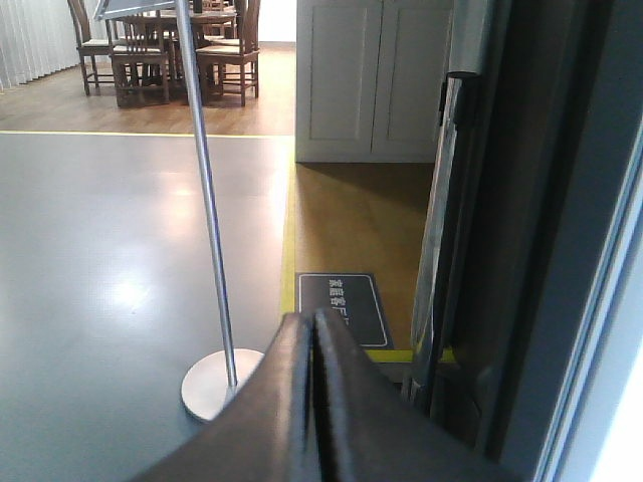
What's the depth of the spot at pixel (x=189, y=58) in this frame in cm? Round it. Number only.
100
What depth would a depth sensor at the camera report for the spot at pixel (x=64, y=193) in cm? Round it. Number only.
255
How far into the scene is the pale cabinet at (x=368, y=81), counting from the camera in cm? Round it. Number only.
295
